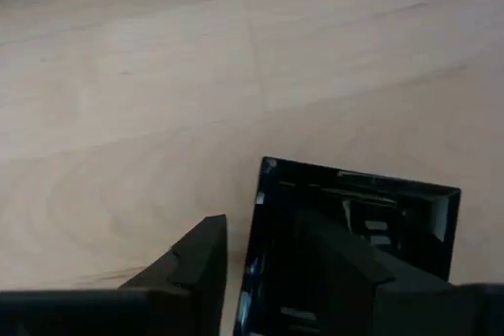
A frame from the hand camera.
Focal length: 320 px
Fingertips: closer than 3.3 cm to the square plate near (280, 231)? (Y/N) Y
